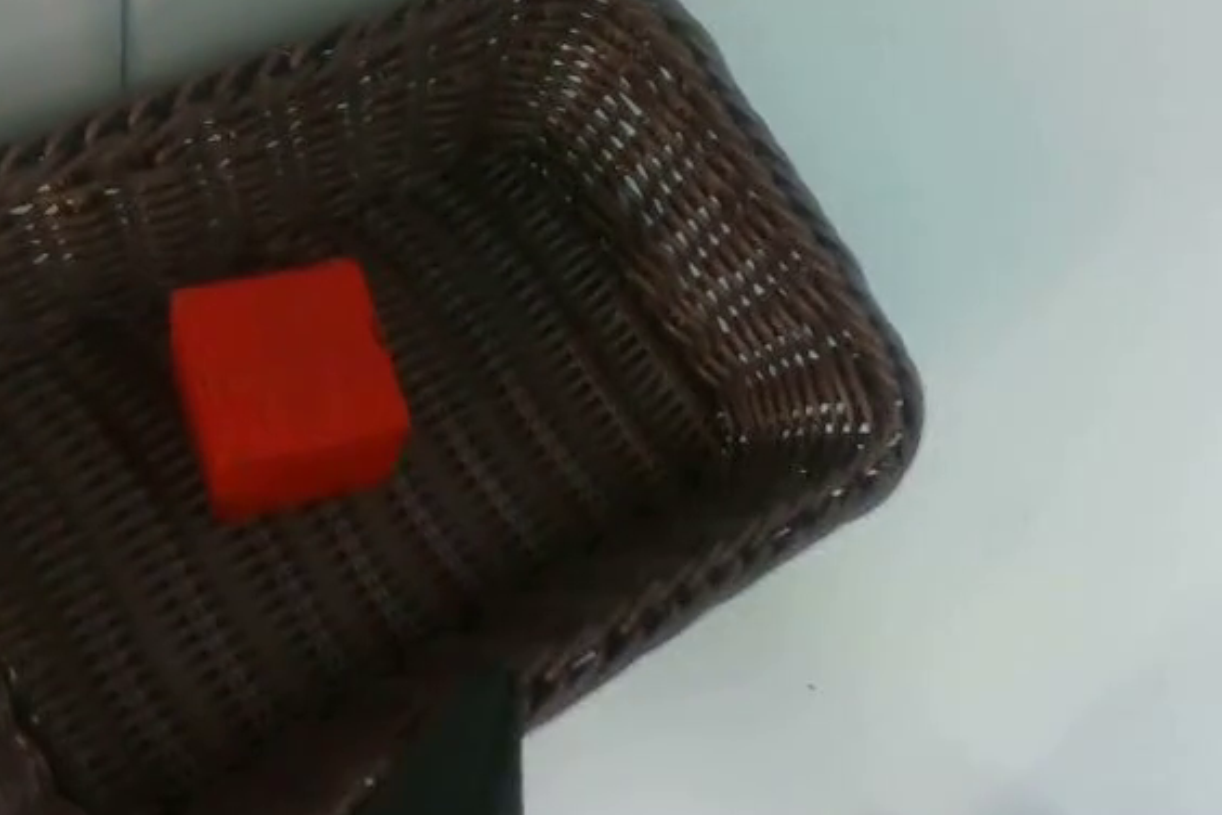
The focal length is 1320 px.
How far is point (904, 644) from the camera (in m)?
0.439
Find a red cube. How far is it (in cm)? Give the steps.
Pixel: (284, 382)
Edges: (187, 412), (388, 358)
Span in the image = sqrt((388 - 187)^2 + (412 - 358)^2) = 208 px
True span: about 5.1 cm
Depth = focal length * true span / span in the image = 1320 * 5.1 / 208 = 32.4 cm
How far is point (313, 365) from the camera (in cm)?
33.3
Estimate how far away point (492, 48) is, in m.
0.398
